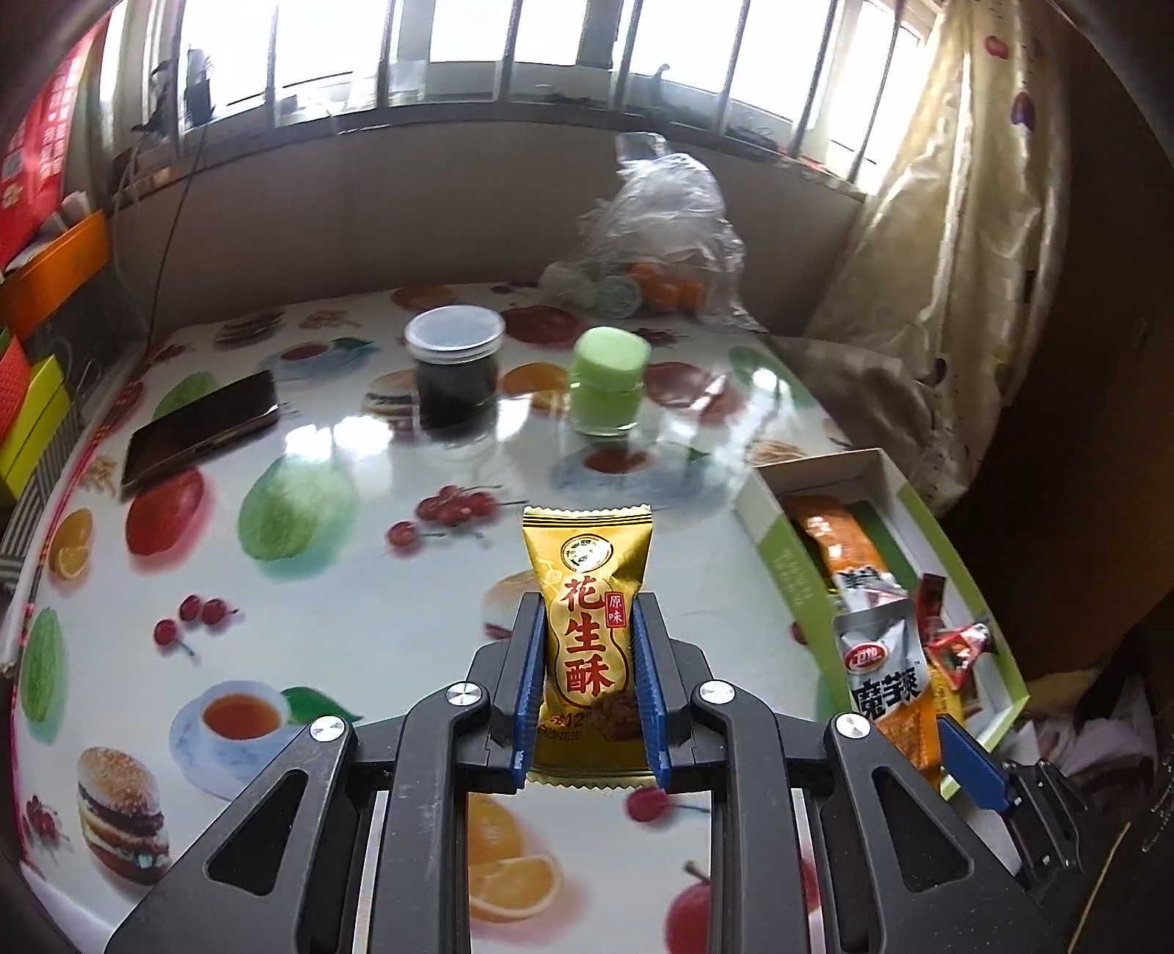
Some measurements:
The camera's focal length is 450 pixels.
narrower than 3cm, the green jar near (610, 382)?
no
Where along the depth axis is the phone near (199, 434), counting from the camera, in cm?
25.9
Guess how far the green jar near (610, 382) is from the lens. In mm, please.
294
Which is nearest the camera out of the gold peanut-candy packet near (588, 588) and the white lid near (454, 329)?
gold peanut-candy packet
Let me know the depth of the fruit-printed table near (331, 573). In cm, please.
22.4
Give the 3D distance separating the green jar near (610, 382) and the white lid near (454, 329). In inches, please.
4.6
